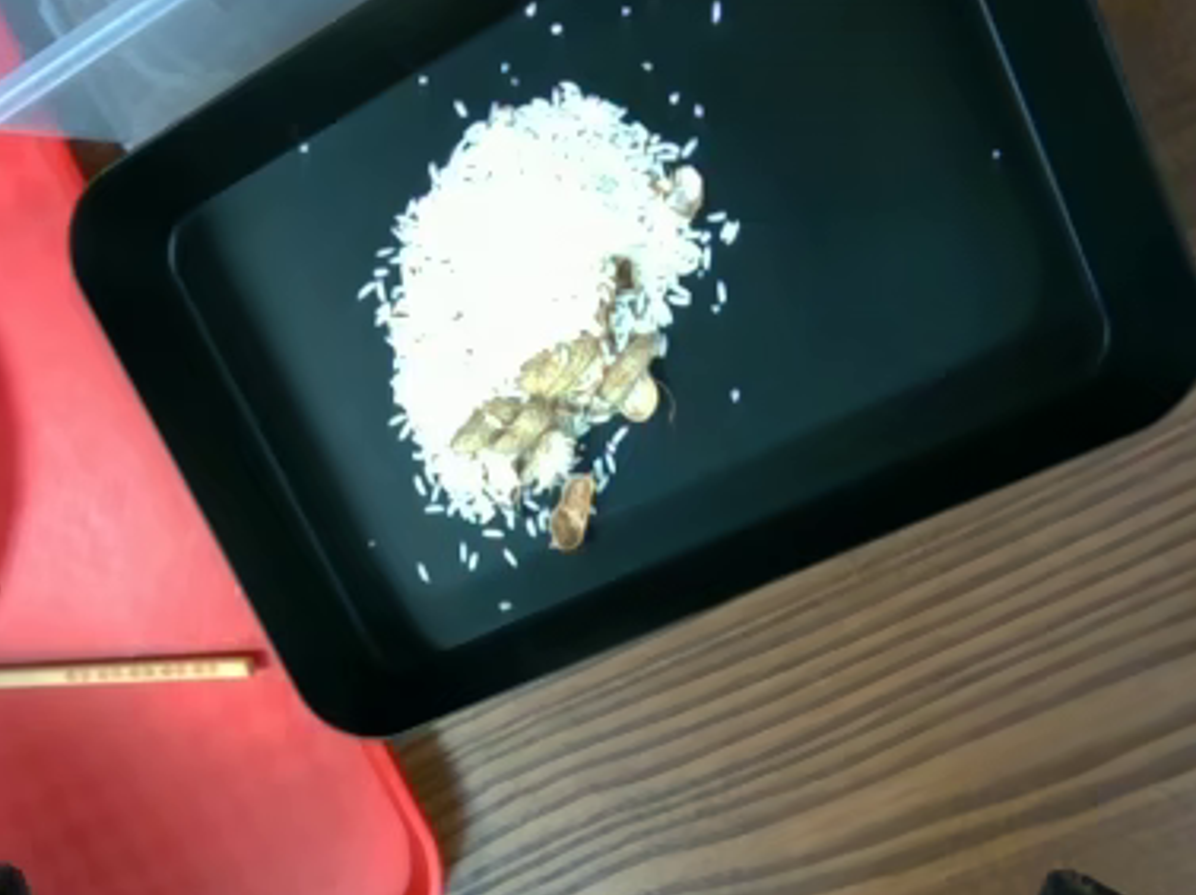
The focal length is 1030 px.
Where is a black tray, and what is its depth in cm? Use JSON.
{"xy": [959, 331], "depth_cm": 29.4}
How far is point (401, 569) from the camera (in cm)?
34.1
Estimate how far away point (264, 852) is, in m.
0.38
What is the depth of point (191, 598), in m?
0.36
